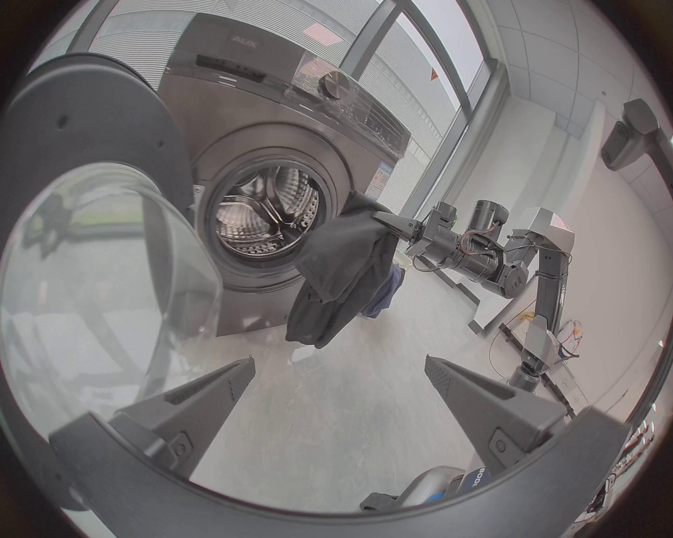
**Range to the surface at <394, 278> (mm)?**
From where the picture was taken, the surface at <394, 278> is about 842 mm away.

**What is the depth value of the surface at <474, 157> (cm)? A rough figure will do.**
Seen from the camera, the surface at <474, 157> lies at a depth of 167 cm.

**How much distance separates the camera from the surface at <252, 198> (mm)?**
The camera sees the surface at <252, 198> at a depth of 615 mm.

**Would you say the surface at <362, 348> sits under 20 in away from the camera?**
No

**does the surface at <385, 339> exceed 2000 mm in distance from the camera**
No

